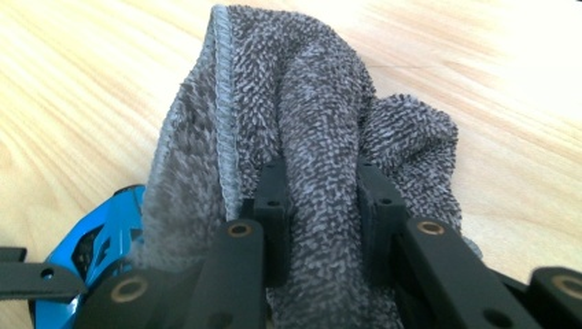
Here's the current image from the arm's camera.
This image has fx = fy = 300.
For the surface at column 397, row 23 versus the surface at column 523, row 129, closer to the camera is the surface at column 523, row 129.
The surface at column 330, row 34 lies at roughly 10.1 centimetres from the camera.
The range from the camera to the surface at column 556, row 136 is 12.7 centimetres.
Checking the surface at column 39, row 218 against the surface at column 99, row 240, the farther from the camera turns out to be the surface at column 39, row 218.
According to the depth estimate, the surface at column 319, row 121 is 8.5 centimetres from the camera.
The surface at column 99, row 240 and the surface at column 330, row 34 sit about 11.3 centimetres from each other.
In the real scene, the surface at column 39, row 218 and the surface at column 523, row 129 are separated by 22.5 centimetres, point to point.
